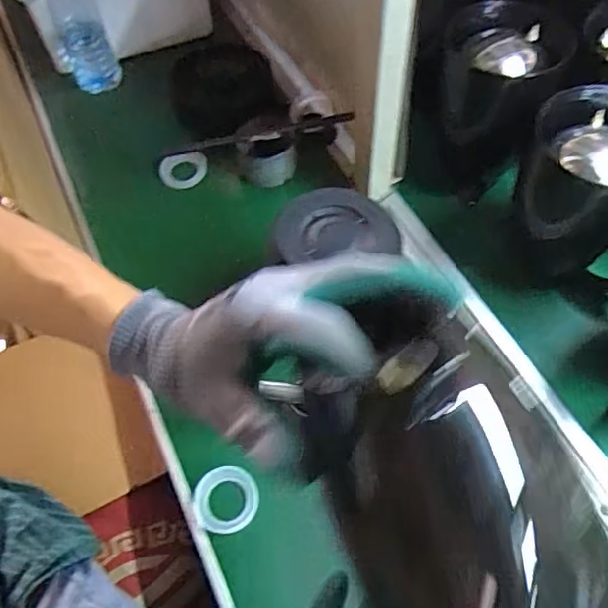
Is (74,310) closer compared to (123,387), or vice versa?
(74,310)

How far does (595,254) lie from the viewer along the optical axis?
24.72 inches

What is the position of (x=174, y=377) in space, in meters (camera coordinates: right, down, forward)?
(-0.071, 0.040, 0.320)

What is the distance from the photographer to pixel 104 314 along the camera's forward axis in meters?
0.350

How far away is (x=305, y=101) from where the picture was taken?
0.799m

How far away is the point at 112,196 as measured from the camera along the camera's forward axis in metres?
0.859

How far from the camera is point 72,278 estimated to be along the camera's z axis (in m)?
0.361

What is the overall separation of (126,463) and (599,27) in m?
0.722

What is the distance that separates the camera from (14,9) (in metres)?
0.800

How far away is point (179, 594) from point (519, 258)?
0.536 meters

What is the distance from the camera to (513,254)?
0.727 meters

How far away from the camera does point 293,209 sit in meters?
0.550

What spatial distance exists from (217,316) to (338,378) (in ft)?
0.264

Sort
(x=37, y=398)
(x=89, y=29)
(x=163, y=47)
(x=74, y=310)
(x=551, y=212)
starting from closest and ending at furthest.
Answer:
(x=74, y=310) → (x=551, y=212) → (x=37, y=398) → (x=89, y=29) → (x=163, y=47)

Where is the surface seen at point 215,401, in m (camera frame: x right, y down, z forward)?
(-0.045, 0.050, 0.297)

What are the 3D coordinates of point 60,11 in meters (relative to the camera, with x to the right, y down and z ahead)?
(-0.333, -0.401, 0.802)

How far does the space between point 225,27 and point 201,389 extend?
81.7 centimetres

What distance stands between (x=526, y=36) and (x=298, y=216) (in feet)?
1.083

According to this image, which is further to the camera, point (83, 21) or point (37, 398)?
point (83, 21)

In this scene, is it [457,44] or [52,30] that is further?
[52,30]

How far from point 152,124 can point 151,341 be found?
603 millimetres

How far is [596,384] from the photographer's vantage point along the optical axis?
2.004 ft

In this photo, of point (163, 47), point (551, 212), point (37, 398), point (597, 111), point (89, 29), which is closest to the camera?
point (597, 111)
